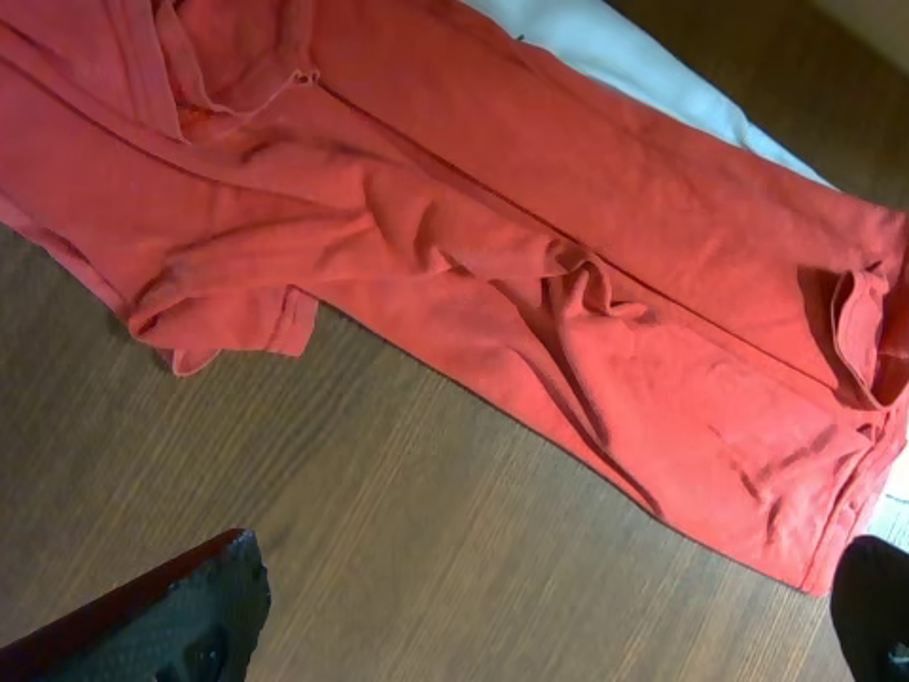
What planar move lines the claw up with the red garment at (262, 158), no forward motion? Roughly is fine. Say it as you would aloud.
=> Left: one hundred twenty-nine millimetres / up: thirty-one millimetres
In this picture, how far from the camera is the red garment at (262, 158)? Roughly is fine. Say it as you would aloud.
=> Two hundred seventy-one millimetres
